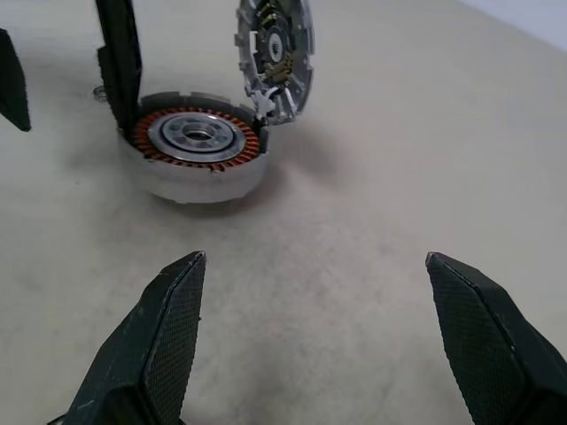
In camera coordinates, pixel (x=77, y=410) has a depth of 2.2 inches.
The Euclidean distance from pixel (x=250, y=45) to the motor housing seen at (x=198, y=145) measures 2.6 inches.
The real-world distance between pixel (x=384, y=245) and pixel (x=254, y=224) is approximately 3.0 inches.
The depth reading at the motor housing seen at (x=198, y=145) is 7.5 inches.
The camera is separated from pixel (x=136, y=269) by 6.4 inches.
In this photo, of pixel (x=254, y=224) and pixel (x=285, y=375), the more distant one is pixel (x=254, y=224).
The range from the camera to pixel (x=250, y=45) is 7.8 inches.
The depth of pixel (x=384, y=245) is 7.8 inches.
